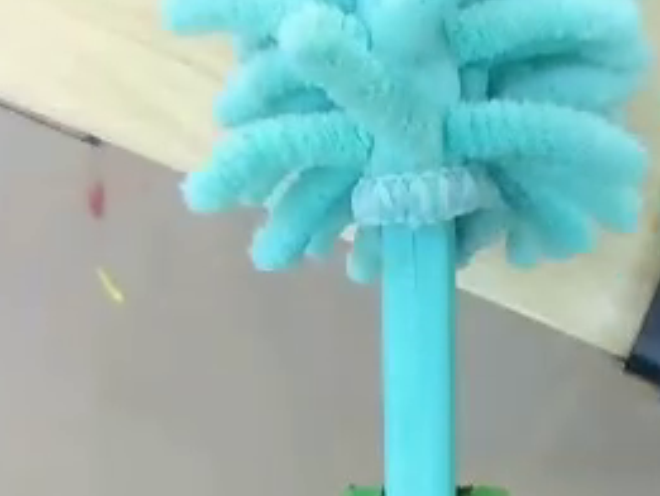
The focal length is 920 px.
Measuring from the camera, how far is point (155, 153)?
0.837 feet

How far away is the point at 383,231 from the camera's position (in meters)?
0.128

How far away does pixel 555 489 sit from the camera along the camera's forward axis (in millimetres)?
536

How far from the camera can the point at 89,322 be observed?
64.7cm

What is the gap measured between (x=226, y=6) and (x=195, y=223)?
0.499m

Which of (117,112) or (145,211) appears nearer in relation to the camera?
(117,112)

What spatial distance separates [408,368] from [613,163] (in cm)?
4.1

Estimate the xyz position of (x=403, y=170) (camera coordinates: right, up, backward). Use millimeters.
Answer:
(10, 10, -122)

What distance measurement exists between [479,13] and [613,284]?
0.111 metres

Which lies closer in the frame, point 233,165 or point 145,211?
point 233,165

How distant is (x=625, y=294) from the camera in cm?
21.2

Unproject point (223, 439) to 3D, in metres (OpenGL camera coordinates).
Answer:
(-0.073, -0.128, -0.606)

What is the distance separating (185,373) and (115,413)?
6.5 centimetres

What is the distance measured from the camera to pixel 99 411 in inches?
25.12

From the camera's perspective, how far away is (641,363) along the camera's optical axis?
0.197 m

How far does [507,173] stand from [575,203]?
0.013 m

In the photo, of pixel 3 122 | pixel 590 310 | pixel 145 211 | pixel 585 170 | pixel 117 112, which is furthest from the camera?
pixel 3 122

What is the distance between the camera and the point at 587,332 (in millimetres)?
214

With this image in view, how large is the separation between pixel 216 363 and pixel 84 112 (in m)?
0.369

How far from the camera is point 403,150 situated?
12.1cm

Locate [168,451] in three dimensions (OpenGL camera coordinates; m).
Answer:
(-0.114, -0.140, -0.618)

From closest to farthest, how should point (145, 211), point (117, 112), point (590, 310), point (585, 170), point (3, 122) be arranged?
point (585, 170) → point (590, 310) → point (117, 112) → point (145, 211) → point (3, 122)

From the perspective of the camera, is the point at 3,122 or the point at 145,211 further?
the point at 3,122
